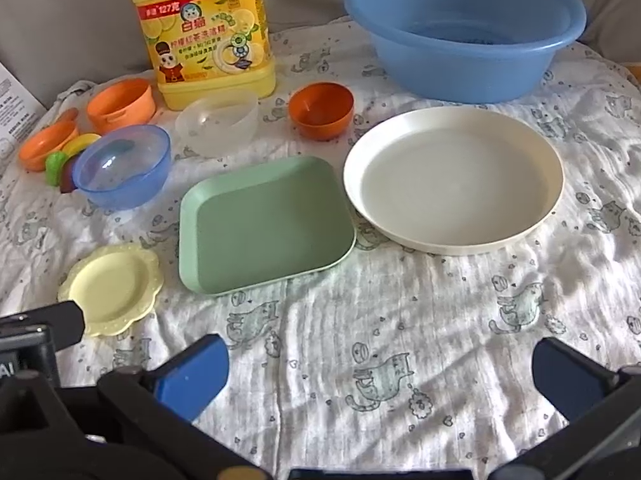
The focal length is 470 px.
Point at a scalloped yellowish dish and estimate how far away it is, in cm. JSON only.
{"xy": [115, 284], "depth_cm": 34.8}
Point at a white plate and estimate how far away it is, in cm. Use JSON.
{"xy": [447, 178], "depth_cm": 41.4}
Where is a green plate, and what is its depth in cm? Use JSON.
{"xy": [260, 224], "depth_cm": 39.0}
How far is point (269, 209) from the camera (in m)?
0.40
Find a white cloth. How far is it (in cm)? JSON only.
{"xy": [394, 358], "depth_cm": 29.5}
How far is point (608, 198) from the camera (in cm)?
38.2
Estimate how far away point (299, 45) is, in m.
0.59
